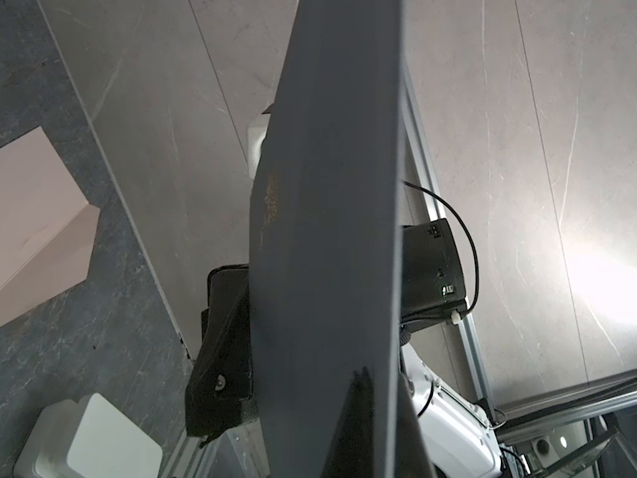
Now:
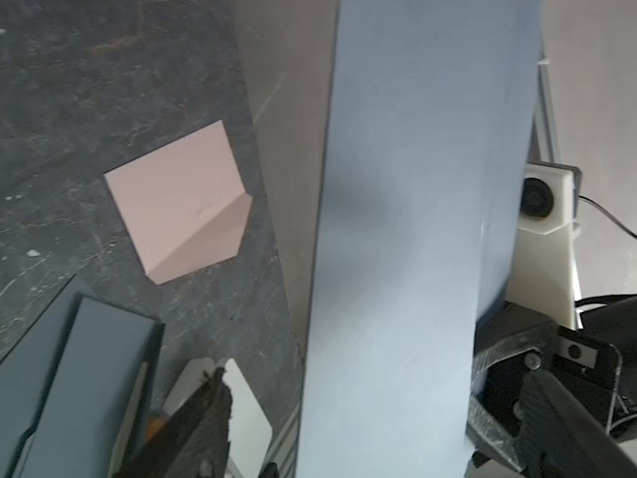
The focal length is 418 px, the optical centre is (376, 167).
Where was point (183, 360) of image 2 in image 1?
[34, 410]
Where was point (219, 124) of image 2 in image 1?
[37, 132]
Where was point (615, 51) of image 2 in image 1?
[457, 10]
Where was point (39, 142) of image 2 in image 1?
out of view
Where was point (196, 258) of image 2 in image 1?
[33, 294]
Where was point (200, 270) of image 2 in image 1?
[41, 305]
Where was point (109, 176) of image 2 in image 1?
out of view
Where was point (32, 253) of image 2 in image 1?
out of view
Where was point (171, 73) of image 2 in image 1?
out of view
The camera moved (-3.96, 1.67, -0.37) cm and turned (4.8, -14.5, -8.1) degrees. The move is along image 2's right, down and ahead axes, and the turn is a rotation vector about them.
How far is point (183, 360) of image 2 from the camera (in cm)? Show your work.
Same point in image 1: (34, 410)
Lens distortion: small, but non-square pixels can throw off triangulation
Depth ≈ 49.0 cm
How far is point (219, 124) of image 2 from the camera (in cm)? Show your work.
Same point in image 1: (37, 132)
Lens distortion: small
Without the rotation = (37, 132) rotated by (-4.8, 14.5, 8.1) degrees = (191, 136)
Parallax in x = 191 − 219 = -28 px
Pixels from centre = 191 − 376 = -185 px
Depth = (focal length × move right − pixels from centre × move ahead) ÷ parallax = (418 × (-3.96) − (-185) × (-0.37)) ÷ (-28) = (-1655.28 − 68.45) ÷ (-28) = -1723.73 ÷ (-28) = 61.6 cm
